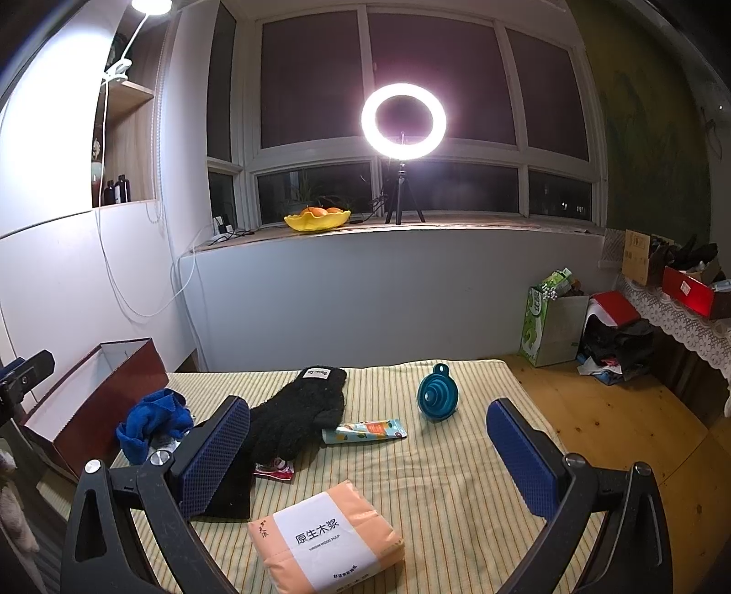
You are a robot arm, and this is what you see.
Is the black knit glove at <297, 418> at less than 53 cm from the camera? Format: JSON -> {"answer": true}
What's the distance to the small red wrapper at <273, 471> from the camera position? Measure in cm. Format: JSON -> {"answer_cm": 28.3}
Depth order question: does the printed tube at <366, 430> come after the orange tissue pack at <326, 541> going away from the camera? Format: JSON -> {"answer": true}
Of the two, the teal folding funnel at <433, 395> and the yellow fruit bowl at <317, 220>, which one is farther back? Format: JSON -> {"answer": "yellow fruit bowl"}
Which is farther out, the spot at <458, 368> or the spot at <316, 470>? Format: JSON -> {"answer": "spot at <458, 368>"}
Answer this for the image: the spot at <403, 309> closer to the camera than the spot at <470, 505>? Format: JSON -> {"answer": false}
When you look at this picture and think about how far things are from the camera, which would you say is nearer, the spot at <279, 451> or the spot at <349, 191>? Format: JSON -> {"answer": "spot at <279, 451>"}
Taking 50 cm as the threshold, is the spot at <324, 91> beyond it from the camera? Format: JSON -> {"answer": true}
